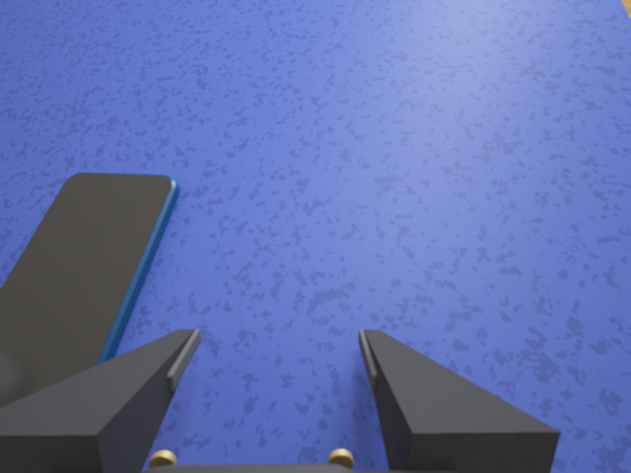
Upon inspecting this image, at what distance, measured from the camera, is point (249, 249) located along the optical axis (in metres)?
0.165

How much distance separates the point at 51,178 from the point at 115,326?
12.6 centimetres

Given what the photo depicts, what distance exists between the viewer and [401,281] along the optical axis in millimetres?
147

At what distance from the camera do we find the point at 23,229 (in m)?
0.193

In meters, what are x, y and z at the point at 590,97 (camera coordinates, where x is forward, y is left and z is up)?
(0.180, -0.150, 0.076)

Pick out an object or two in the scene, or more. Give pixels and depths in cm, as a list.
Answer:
- phone [80, 278]: 16.1 cm

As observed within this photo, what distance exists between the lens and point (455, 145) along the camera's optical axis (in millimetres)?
178

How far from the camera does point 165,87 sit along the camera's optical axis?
9.38 inches

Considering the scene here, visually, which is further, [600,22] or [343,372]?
[600,22]

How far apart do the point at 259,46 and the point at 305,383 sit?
233 mm

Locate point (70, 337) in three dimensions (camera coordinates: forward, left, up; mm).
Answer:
(147, 110, -45)

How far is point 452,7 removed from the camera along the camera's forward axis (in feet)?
0.771

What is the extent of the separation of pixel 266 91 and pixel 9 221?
17.6 centimetres

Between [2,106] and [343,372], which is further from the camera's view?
[2,106]

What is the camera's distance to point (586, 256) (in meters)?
0.141

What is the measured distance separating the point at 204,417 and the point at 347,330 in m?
0.067

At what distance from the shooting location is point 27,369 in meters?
0.143

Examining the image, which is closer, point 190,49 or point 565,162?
point 565,162
